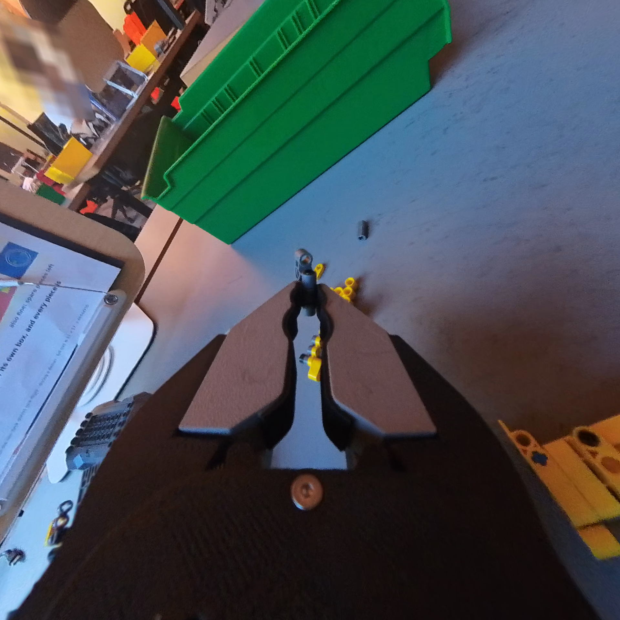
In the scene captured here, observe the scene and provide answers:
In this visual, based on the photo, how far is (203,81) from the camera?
1.132 ft

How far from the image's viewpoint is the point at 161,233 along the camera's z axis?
0.481 m

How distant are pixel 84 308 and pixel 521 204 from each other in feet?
1.251

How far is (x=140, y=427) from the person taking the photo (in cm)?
6.5

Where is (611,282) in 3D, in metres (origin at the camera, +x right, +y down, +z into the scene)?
(0.143, -0.013, 0.123)

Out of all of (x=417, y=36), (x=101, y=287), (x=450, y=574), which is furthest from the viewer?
(x=101, y=287)

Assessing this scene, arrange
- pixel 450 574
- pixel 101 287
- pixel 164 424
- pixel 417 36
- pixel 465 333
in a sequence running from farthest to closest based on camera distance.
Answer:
pixel 101 287 > pixel 417 36 > pixel 465 333 > pixel 164 424 > pixel 450 574

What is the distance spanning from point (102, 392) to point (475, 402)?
0.421m

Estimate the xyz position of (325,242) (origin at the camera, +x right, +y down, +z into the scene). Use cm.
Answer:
(1.5, -6.2, 23.9)

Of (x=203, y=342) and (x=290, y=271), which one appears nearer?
(x=290, y=271)

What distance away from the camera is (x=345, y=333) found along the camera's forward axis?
9.5 cm

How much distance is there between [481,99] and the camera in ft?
0.682

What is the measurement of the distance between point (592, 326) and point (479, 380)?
0.054m

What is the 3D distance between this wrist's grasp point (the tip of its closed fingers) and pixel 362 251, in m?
0.080

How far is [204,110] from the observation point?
1.197 ft

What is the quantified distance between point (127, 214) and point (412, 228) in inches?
152.42

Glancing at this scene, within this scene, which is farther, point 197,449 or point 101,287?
point 101,287

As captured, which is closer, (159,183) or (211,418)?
(211,418)

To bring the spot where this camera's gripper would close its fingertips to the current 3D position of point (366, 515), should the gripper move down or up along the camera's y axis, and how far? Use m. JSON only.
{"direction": "down", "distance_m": 0.052}

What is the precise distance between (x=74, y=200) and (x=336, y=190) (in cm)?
157.0

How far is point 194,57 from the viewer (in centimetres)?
56.9

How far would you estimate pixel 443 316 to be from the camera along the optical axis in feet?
0.519

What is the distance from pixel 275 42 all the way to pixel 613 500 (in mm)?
490

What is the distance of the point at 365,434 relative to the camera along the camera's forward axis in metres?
0.066

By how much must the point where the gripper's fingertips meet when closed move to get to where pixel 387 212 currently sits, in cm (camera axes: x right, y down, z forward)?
(6.4, -6.5, 6.2)

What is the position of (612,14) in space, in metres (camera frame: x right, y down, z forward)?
(0.204, -0.199, 0.176)

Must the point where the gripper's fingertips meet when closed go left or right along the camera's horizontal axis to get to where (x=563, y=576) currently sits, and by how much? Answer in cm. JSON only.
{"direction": "right", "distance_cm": 4.2}
